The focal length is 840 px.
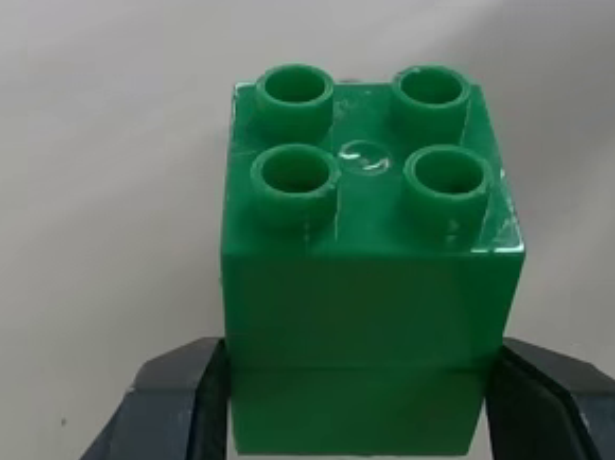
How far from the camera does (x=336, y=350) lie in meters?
0.099

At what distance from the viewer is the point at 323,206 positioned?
9.0 cm

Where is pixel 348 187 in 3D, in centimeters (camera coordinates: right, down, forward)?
(0.5, -0.5, 9.8)

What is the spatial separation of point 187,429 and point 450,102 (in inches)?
2.00

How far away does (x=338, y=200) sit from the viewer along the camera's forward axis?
94 mm

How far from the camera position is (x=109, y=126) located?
323mm

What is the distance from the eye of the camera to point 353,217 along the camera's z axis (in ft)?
0.310

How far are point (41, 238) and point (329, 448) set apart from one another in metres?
0.193

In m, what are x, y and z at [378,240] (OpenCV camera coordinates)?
(0.008, 0.001, 0.092)

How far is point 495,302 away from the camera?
0.307 feet

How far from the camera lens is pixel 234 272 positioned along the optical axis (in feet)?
0.304

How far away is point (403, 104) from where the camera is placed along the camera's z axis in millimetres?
103

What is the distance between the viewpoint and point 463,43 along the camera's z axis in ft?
1.081

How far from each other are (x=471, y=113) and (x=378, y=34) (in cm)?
24.4

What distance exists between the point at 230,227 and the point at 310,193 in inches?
0.42

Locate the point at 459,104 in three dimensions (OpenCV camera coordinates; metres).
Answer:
(0.018, -0.015, 0.101)
